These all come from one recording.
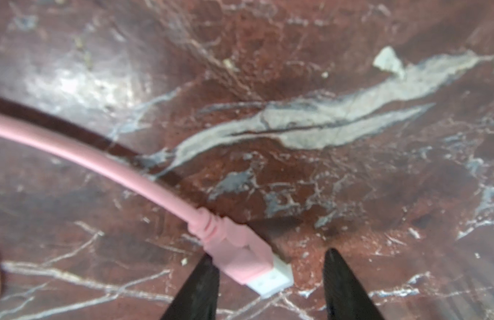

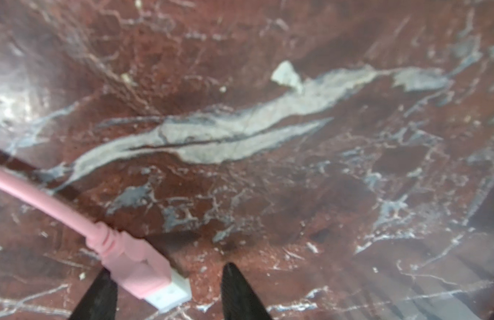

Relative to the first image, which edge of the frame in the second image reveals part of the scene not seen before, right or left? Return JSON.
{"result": "right"}

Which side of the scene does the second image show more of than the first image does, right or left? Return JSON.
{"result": "right"}

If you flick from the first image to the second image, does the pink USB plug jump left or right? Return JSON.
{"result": "left"}

